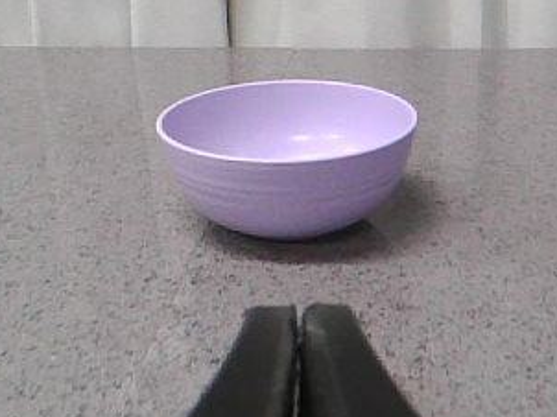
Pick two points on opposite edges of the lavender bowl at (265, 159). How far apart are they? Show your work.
Physical size ≈ 11.3 cm
Edges: (168, 159), (406, 159)
Apparent size = 406 - 168 = 238 px
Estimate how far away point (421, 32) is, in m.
0.842
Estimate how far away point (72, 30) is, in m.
0.876
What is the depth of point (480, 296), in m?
0.401
